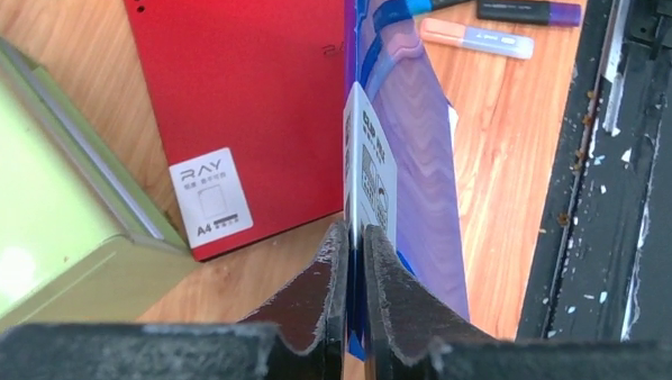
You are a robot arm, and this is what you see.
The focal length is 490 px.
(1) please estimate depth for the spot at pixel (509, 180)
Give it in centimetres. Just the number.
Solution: 46.8
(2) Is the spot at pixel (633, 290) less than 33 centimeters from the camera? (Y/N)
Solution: N.
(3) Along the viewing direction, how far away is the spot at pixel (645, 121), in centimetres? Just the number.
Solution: 47.3
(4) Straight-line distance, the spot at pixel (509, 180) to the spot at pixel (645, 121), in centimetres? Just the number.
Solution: 15.7
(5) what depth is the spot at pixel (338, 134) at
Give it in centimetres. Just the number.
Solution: 46.1
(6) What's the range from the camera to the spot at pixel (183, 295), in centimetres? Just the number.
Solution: 46.0
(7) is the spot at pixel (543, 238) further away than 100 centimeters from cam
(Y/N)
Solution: N.
